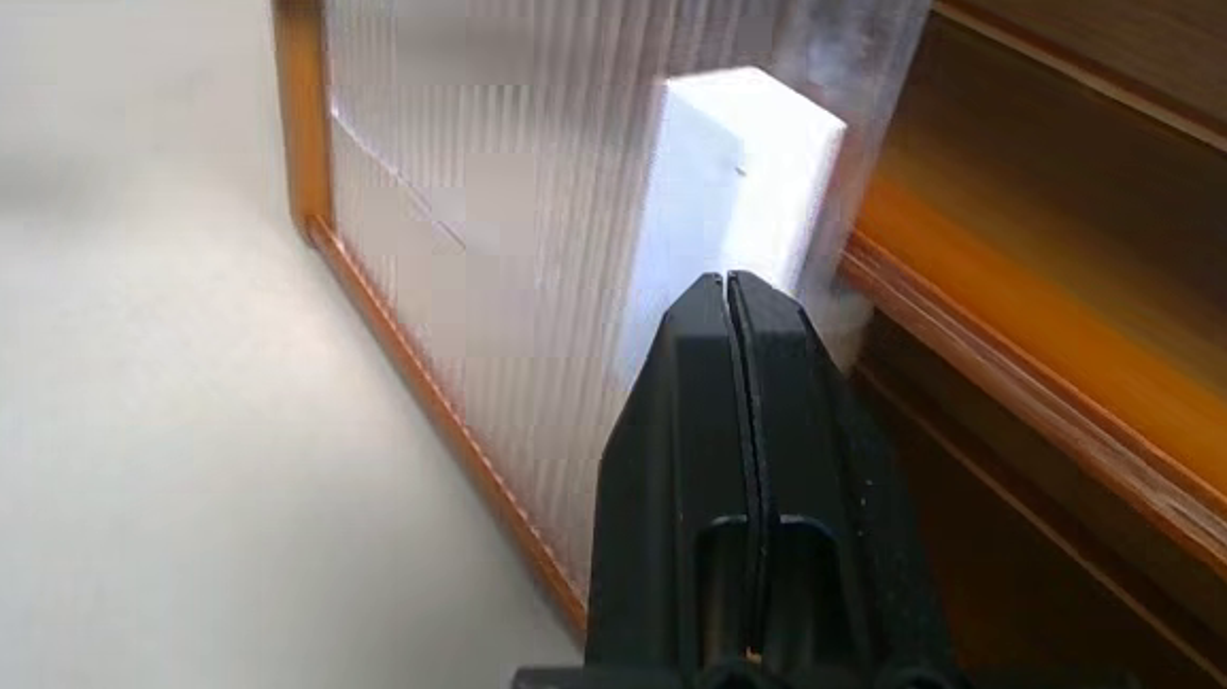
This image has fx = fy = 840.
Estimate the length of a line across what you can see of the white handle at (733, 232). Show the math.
Physical span: about 2.3 cm
Edges: (642, 217), (806, 245)
Span in pixels = sqrt((806 - 642)^2 + (245 - 217)^2) = 166 px
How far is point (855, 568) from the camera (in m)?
0.067
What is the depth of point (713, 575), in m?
0.069
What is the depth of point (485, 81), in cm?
20.5
